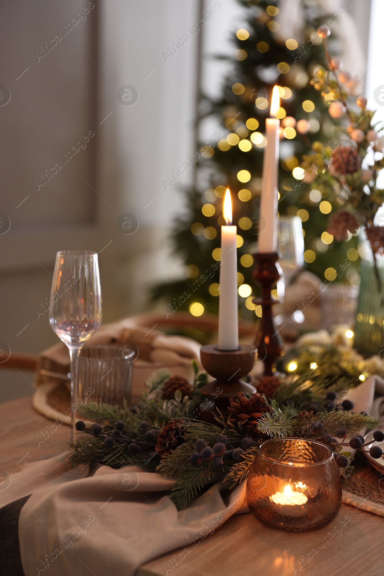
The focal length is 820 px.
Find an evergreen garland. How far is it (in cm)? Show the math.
Position in the image: (204, 431)
Opposite edges: (71, 445), (375, 420)
Span in pixels = sqrt((375 - 71)^2 + (445 - 420)^2) = 305 px
Real span ≈ 33.3 cm
Distance from the camera = focal length * real span / span in pixels = 820 * 33.3 / 305 = 89.5 cm
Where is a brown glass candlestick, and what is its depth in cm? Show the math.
Position in the image: (266, 302)
Opposite edges: (265, 253), (269, 375)
Span in pixels = sqrt((269 - 265)^2 + (375 - 253)^2) = 122 px
Real span ≈ 16.5 cm
Distance from the camera = focal length * real span / span in pixels = 820 * 16.5 / 122 = 110.9 cm
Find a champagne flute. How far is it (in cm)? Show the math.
Position in the image: (75, 307)
Opposite edges: (72, 442), (77, 250)
Span in pixels = sqrt((77 - 72)^2 + (442 - 250)^2) = 192 px
Real span ≈ 21.6 cm
Distance from the camera = focal length * real span / span in pixels = 820 * 21.6 / 192 = 92.2 cm
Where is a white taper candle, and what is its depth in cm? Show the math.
Position in the image: (270, 181)
Opposite edges: (266, 251), (276, 86)
Span in pixels = sqrt((276 - 266)^2 + (251 - 86)^2) = 165 px
Real span ≈ 21.9 cm
Distance from the camera = focal length * real span / span in pixels = 820 * 21.9 / 165 = 108.8 cm
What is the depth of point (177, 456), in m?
0.839
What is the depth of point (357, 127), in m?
1.129
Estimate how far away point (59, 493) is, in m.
0.806
